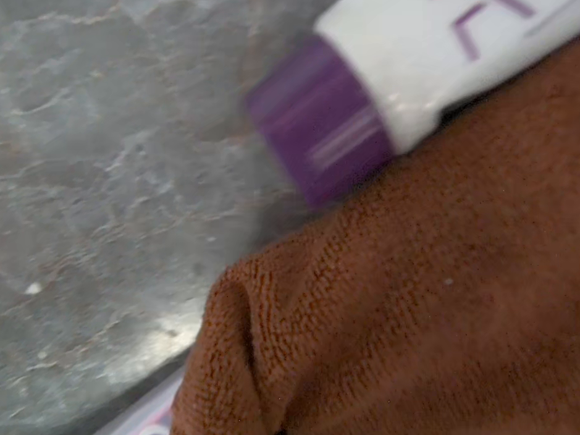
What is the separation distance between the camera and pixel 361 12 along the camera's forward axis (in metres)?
0.07

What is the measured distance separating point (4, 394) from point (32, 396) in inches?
0.42

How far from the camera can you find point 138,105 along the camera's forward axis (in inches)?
4.23

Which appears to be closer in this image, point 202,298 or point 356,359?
point 356,359

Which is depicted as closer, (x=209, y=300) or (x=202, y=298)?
(x=209, y=300)

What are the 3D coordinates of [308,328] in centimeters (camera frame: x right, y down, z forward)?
(0.3, 2.2, 9.0)

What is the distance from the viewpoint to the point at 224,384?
79 mm

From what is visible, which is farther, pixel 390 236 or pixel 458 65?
pixel 390 236

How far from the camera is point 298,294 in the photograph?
3.60 inches

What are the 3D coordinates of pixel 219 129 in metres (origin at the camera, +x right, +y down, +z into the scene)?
(-0.019, -0.021, 0.108)

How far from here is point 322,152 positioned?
0.254 ft

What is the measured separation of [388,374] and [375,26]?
67 millimetres

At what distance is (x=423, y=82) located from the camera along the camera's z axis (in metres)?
0.07

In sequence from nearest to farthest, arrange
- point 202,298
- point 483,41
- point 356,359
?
point 483,41 < point 356,359 < point 202,298

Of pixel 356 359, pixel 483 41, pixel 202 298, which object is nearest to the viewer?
pixel 483 41

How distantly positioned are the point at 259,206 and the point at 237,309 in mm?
30

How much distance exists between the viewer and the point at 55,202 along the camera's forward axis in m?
0.11

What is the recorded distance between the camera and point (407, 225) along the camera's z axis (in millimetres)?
97

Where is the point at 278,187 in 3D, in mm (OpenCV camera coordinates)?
(-4, -7, 110)

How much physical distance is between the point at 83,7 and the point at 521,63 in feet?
0.33

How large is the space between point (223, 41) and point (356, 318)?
0.07 m

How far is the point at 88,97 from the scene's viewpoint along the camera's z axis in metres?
0.11

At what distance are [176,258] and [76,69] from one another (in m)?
0.05
